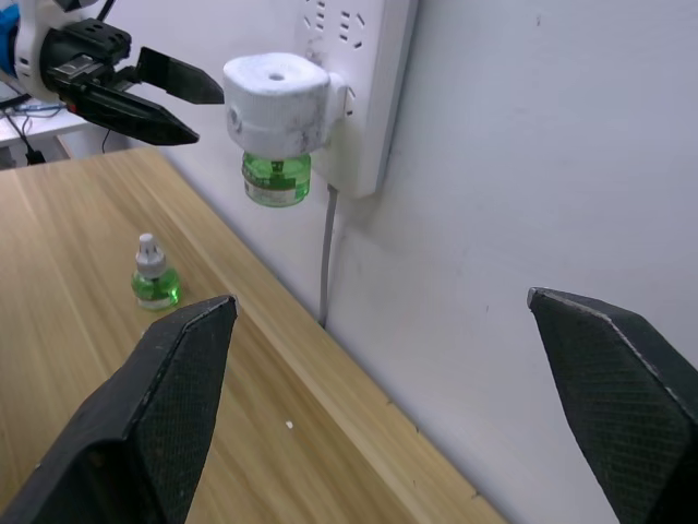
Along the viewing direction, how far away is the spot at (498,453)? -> About 0.321 m from the camera.
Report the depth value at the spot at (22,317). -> About 0.389 m from the camera.
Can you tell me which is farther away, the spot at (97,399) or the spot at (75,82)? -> The spot at (75,82) is the more distant one.
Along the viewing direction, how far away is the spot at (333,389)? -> The depth is 0.378 m.
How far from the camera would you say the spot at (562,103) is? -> About 0.205 m.
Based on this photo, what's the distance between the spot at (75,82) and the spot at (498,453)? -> Just about 0.396 m.
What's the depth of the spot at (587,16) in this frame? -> 0.185 m.
